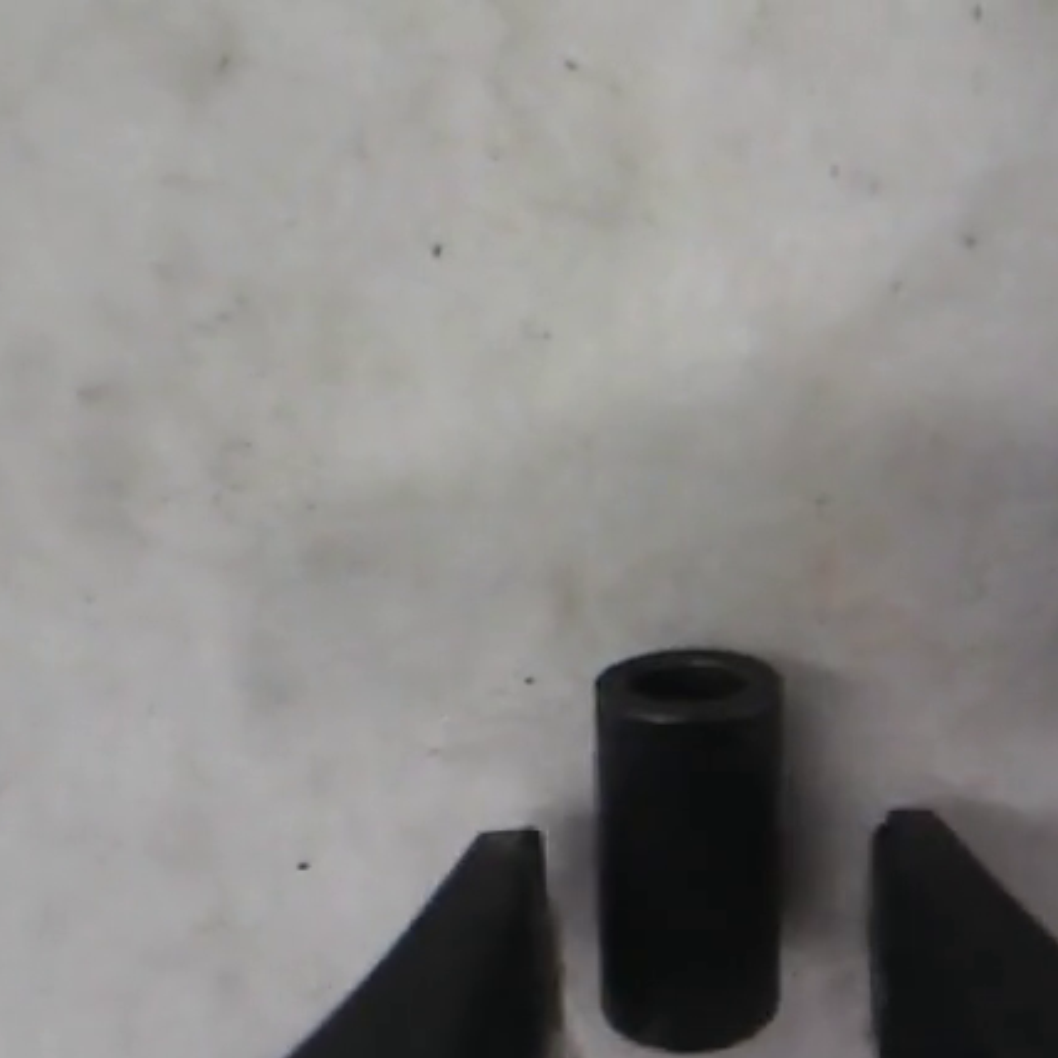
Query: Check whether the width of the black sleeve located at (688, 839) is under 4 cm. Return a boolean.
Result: True
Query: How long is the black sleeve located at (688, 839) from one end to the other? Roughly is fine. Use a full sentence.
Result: The length of the black sleeve located at (688, 839) is about 4 cm.
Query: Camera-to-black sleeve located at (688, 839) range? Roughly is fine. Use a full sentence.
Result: From where the picture was taken, the black sleeve located at (688, 839) is about 10 cm away.
